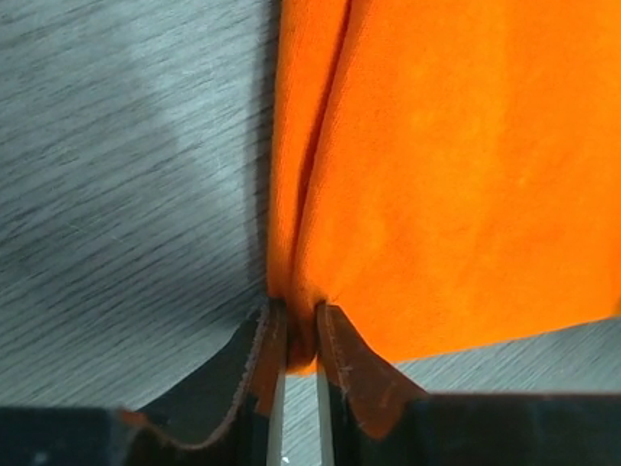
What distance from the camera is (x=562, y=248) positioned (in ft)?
0.625

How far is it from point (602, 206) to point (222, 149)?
139mm

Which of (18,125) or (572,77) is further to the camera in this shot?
(572,77)

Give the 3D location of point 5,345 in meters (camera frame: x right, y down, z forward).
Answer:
(-0.064, 0.024, 0.118)

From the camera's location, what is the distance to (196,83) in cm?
12.2

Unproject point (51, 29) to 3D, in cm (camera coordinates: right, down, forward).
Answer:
(-4.8, -3.7, 10.4)

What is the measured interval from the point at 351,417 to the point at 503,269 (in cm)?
11.8

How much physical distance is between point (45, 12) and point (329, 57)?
6.1 cm

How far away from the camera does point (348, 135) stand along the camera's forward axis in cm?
13.9

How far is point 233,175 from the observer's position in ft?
0.440

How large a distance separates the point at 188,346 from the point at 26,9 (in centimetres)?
8.3

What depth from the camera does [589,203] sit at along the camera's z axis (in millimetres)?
192

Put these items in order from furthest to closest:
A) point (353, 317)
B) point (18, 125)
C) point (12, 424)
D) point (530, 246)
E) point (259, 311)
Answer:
point (530, 246) → point (353, 317) → point (259, 311) → point (18, 125) → point (12, 424)

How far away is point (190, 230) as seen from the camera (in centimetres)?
13.3

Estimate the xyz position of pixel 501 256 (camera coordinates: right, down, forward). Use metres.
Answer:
(0.059, 0.007, 0.176)

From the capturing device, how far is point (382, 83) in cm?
14.0

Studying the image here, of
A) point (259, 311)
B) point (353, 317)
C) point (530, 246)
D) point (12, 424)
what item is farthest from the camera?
point (530, 246)

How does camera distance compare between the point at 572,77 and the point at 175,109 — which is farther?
the point at 572,77

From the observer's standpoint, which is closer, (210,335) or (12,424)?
(12,424)

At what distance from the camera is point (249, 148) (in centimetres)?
13.4

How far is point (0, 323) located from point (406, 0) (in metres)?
0.116

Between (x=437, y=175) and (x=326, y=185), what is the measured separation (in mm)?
35

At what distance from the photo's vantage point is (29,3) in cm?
10.1
